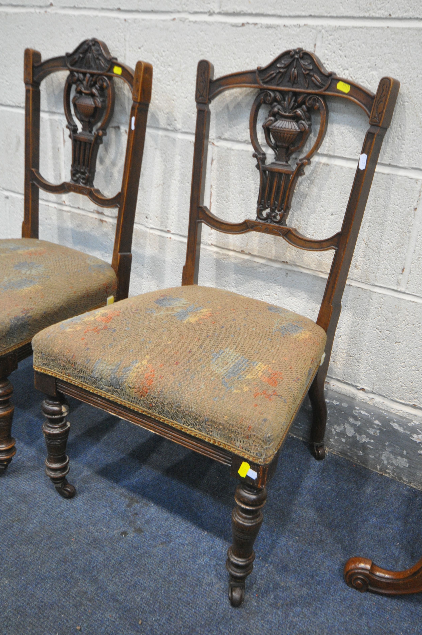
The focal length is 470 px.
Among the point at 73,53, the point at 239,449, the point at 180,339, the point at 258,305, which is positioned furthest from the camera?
the point at 73,53

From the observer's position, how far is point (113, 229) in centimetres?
161

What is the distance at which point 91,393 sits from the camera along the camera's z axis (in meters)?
0.98

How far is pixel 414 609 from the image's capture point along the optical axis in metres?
0.99

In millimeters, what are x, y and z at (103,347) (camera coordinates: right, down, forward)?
(-212, 60, 942)

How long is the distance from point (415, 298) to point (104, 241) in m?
1.02

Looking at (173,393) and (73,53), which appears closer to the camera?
(173,393)

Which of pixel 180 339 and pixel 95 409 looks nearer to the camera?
pixel 180 339

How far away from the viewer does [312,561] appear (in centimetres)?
108

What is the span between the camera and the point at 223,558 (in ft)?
3.51

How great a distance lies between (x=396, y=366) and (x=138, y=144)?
0.92 meters

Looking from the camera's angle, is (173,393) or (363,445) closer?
(173,393)

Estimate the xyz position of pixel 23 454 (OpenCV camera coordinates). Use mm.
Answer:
(-520, 380, 1316)

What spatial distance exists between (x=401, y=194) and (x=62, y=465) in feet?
3.42

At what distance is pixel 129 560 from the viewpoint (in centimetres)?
104

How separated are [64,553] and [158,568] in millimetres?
210

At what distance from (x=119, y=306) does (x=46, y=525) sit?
54 centimetres

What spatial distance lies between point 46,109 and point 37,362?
3.34ft

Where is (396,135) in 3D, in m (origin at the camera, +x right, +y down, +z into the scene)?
(0.43, -0.43, 1.10)

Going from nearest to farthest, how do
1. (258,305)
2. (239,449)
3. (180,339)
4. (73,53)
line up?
1. (239,449)
2. (180,339)
3. (258,305)
4. (73,53)

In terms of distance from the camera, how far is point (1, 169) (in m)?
1.80

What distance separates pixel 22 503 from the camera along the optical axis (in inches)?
45.7

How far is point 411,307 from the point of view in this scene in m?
1.21
